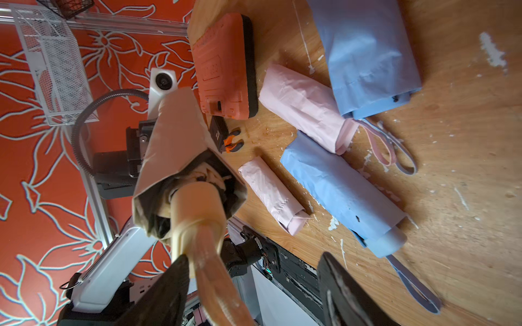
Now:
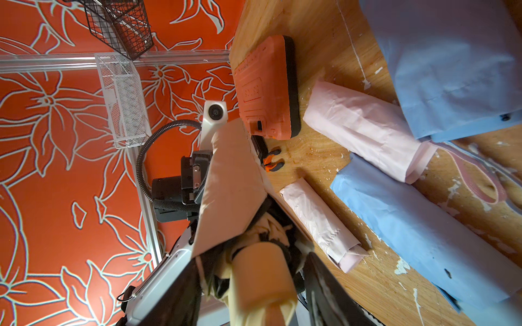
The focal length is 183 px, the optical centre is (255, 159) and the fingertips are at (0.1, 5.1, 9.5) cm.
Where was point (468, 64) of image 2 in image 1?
[374, 56]
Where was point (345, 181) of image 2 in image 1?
[291, 154]
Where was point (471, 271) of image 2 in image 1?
[371, 214]
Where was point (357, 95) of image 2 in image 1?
[303, 78]
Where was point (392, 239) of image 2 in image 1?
[324, 199]
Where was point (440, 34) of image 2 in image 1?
[358, 28]
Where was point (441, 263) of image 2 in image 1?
[354, 211]
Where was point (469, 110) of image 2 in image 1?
[374, 92]
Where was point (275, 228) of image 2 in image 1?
[213, 175]
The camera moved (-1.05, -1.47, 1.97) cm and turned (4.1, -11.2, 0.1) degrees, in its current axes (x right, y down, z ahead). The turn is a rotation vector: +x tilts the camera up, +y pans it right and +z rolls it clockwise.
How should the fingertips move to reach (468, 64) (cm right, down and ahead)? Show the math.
Match in image 1: (374, 56)
Lens distortion: small
With the camera's turn undone = (374, 56) rotated by (-4.1, 11.2, -0.1) degrees = (426, 57)
Parallax in x = 426 - 468 = -42 px
Pixels from centre = 426 - 255 = 171 px
Depth = (focal length * move right - pixels from centre * move ahead) / parallax = (183 * (-1.05) - 171 * 1.97) / (-42) = (-192.15 - 336.87) / (-42) = -529.02 / (-42) = 12.6 cm
Right of the camera ≈ 14.8 cm
Down from the camera ≈ -6.1 cm
From the fingertips = (right, down, depth) - fingertips = (14.8, -6.1, 12.6) - (0.1, 5.1, 9.5) = (14.7, -11.2, 3.1) cm
Between the fingers? no
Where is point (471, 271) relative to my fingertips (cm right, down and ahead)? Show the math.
Match in image 1: (371, 214)
Lens distortion: small
With the camera's turn undone = (371, 214) rotated by (-4.1, 11.2, -0.1) degrees = (434, 239)
Parallax in x = 434 - 471 = -37 px
Pixels from centre = 434 - 255 = 179 px
Depth = (focal length * move right - pixels from centre * move ahead) / parallax = (183 * (-1.05) - 179 * 1.97) / (-37) = (-192.15 - 352.63) / (-37) = -544.78 / (-37) = 14.7 cm
Right of the camera ≈ 17.4 cm
Down from the camera ≈ 8.4 cm
From the fingertips = (right, down, depth) - fingertips = (17.4, 8.4, 14.7) - (0.1, 5.1, 9.5) = (17.3, 3.3, 5.2) cm
Between the fingers? no
